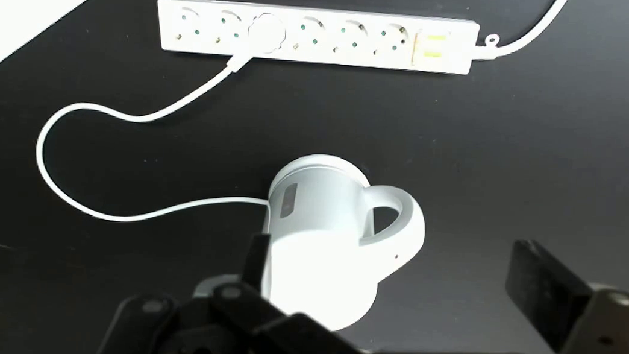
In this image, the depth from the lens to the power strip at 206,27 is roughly 46.5 cm.
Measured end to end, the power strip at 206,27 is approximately 32.5 cm.
